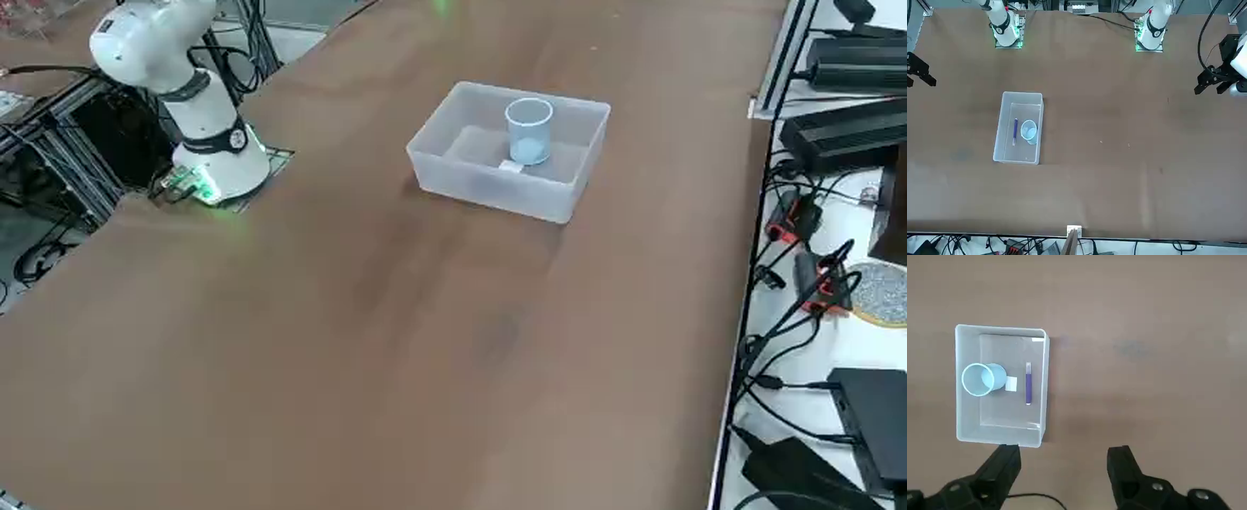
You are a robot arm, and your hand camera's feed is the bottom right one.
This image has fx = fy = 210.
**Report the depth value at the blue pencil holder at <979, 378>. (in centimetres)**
about 64 cm

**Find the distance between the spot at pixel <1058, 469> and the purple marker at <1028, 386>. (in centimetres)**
about 29 cm

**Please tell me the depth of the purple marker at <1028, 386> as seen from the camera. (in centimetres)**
about 64 cm

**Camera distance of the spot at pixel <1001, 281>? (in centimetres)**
about 61 cm

